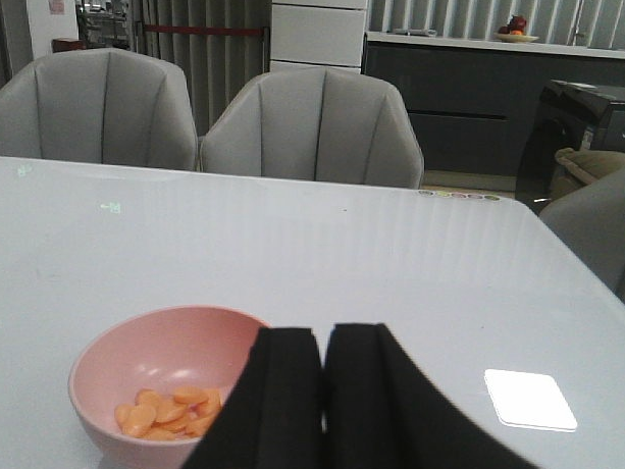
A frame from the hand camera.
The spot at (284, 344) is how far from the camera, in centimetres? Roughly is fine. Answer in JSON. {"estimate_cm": 11}
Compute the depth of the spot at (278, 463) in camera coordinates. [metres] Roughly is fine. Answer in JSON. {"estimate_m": 0.07}
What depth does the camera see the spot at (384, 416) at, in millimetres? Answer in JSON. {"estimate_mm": 87}
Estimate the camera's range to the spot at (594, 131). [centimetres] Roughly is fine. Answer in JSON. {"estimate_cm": 158}
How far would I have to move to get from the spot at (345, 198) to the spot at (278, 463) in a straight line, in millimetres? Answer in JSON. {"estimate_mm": 742}
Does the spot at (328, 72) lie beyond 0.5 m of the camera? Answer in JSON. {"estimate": true}
